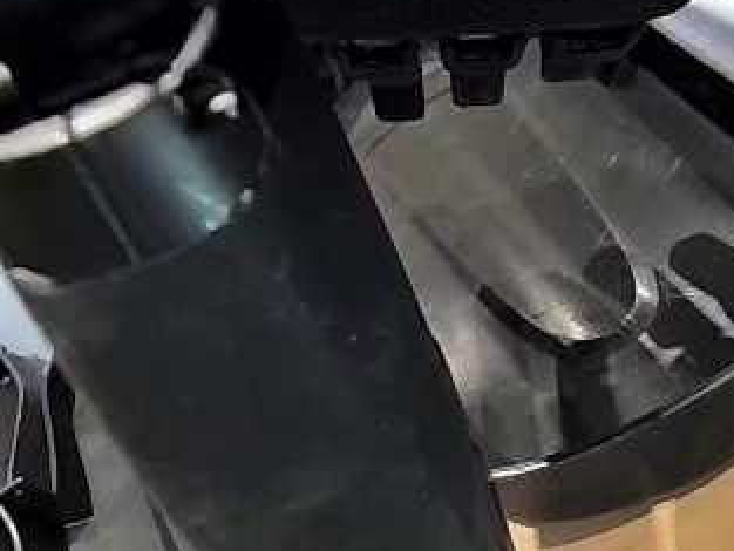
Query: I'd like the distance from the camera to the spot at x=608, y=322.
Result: It's about 19.9 cm away.
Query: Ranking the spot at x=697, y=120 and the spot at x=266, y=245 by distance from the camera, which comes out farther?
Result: The spot at x=697, y=120 sits farther back.
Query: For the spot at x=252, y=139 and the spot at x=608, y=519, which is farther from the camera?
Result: The spot at x=608, y=519 is the more distant one.
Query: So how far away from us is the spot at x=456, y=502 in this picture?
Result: It's roughly 8.7 cm from the lens.
